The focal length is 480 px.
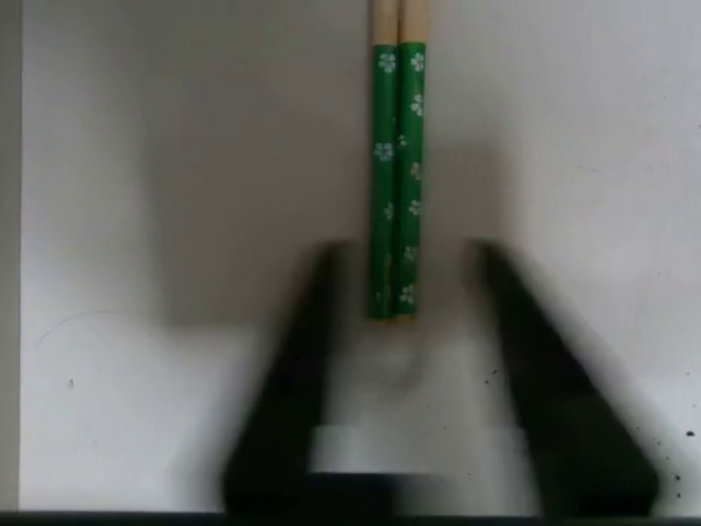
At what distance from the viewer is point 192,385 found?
0.15 meters

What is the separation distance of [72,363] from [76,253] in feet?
0.10

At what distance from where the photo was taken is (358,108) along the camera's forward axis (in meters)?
0.14

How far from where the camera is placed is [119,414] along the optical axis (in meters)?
0.14

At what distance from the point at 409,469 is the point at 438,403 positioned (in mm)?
24

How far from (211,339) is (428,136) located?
0.291 ft

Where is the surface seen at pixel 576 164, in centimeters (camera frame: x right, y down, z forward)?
(7.1, -3.1, 14.5)

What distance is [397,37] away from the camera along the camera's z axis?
128 mm

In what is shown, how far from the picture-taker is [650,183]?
0.15m

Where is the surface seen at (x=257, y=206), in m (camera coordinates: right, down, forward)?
(-0.027, -0.016, 0.141)

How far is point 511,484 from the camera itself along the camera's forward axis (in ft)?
0.51

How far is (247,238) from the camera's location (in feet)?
0.47

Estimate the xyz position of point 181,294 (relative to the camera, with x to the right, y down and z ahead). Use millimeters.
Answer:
(-49, 9, 142)

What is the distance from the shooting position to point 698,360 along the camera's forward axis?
0.515 feet

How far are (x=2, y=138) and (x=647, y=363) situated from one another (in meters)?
0.20

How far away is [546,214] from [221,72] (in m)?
0.10

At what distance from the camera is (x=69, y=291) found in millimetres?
135

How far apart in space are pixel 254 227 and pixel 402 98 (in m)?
0.06
